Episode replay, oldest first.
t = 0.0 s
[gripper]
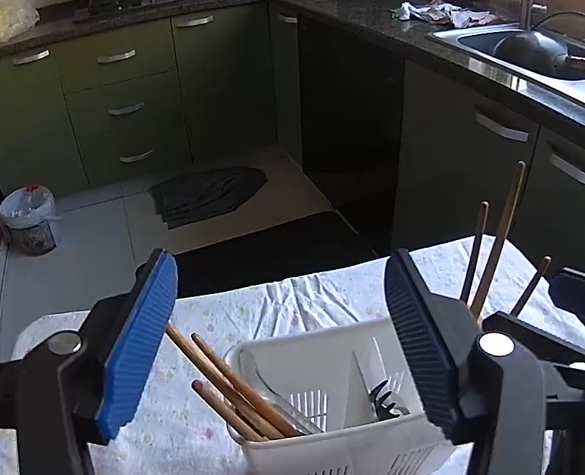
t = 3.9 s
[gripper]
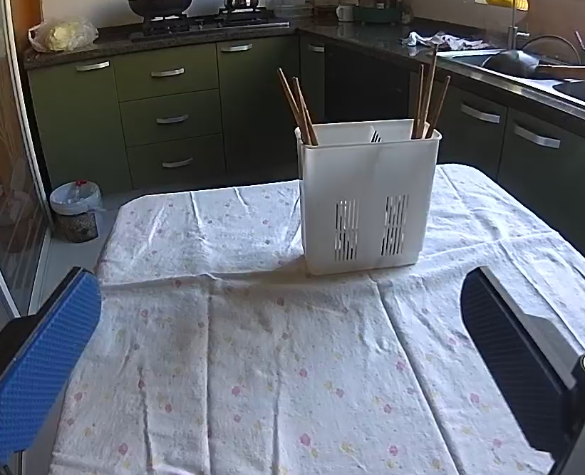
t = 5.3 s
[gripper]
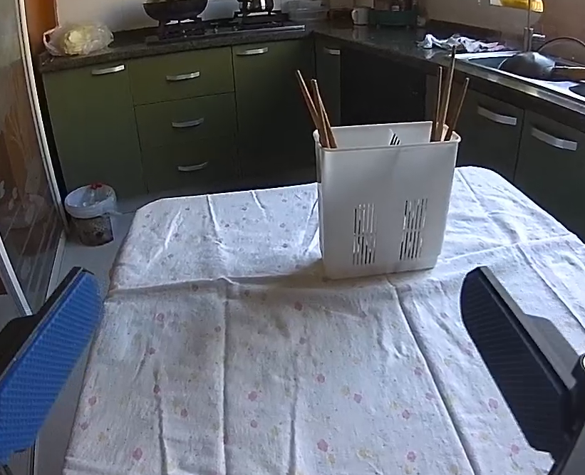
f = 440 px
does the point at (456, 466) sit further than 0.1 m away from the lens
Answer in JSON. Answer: {"result": true}
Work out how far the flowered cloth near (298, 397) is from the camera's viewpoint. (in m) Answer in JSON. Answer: {"result_m": 0.35}
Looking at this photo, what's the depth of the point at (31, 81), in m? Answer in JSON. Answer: {"result_m": 1.50}
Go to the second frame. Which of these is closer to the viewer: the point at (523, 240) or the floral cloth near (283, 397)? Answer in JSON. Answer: {"result": "floral cloth near (283, 397)"}
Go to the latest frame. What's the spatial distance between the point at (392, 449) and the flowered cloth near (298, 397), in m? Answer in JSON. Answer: {"result_m": 0.09}
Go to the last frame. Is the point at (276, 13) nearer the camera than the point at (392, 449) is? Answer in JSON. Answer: {"result": false}
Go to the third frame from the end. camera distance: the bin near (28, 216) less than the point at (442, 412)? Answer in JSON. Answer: {"result": false}
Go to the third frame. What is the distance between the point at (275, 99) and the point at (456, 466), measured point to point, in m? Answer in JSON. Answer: {"result_m": 1.92}
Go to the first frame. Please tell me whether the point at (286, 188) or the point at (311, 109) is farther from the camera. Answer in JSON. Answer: {"result": "point at (286, 188)"}
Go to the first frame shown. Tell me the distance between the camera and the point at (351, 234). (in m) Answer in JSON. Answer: {"result_m": 1.59}
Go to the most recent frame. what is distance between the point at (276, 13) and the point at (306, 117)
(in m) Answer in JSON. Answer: {"result_m": 0.59}
